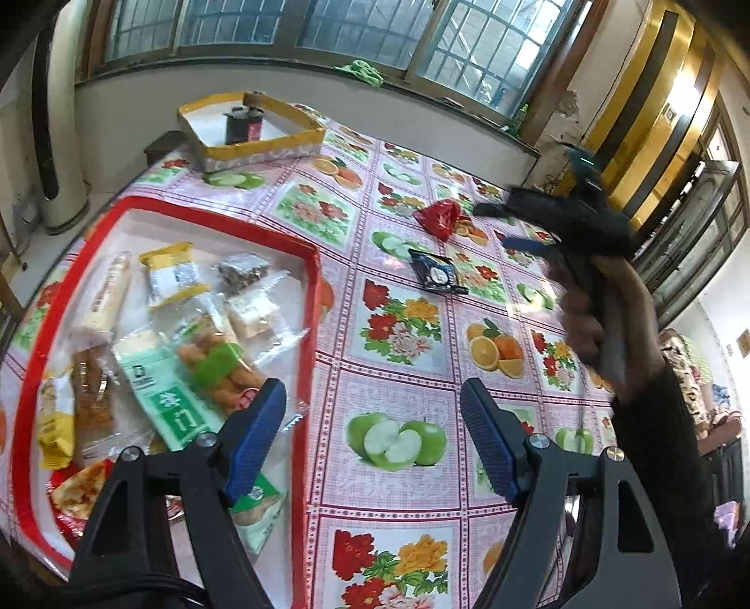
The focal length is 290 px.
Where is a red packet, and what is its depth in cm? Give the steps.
Location: (438, 217)
Opposite edges: (429, 205), (454, 230)
Size in the image = √((454 − 429)² + (230 − 205)²) = 35 px
Real size ≈ 5.2 cm
Depth = focal length × real size ÷ size in the image = 290 × 5.2 ÷ 35 = 43.1 cm
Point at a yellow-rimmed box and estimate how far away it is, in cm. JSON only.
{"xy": [266, 150], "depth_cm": 31.9}
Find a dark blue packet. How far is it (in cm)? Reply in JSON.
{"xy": [438, 272], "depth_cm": 33.5}
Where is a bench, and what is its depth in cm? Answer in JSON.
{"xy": [166, 144], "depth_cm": 87.8}
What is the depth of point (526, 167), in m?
1.242
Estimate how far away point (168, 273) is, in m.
0.175
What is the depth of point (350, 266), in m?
0.315
